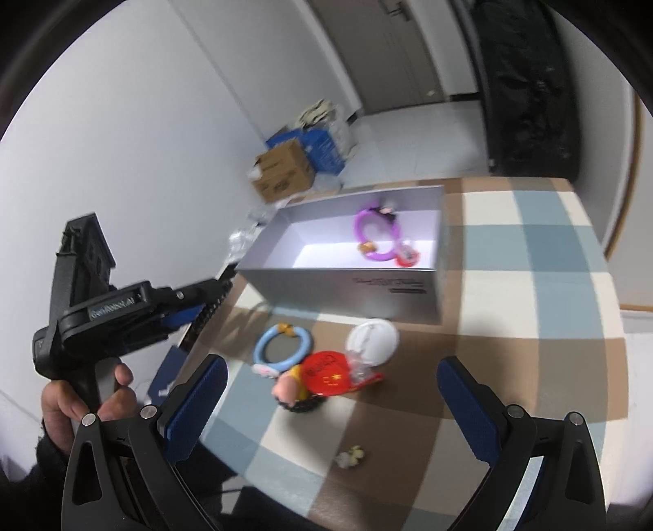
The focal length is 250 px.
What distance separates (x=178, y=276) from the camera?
91.0cm

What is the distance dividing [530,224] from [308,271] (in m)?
0.222

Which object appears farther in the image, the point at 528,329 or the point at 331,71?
the point at 331,71

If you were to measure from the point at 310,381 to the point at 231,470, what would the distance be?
132 millimetres

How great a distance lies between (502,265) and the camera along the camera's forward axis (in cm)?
18.3

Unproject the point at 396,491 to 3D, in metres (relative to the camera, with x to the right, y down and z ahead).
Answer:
(0.039, 0.129, 0.114)

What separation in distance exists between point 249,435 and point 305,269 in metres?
0.150

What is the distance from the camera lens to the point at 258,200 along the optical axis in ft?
4.092

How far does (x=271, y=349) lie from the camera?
0.233 meters

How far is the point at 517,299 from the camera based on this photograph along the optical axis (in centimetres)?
15.9

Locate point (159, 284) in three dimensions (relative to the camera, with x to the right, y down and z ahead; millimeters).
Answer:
(-694, 1, 833)

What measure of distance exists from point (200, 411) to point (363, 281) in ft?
0.416

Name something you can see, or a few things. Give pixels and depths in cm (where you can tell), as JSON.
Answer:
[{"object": "checked worktop", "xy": [530, 294], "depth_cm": 15.4}, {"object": "box", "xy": [343, 286], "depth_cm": 18.4}, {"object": "white round disc", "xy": [374, 336], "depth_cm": 19.5}, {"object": "light blue ring", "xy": [282, 345]}, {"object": "tiny pale trinket", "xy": [350, 455], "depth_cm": 13.9}, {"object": "purple ring", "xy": [377, 235]}]

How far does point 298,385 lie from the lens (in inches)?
6.92

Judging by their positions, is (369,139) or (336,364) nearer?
(336,364)

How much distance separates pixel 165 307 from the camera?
0.150 meters

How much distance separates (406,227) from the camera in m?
0.234

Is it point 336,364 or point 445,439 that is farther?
point 336,364
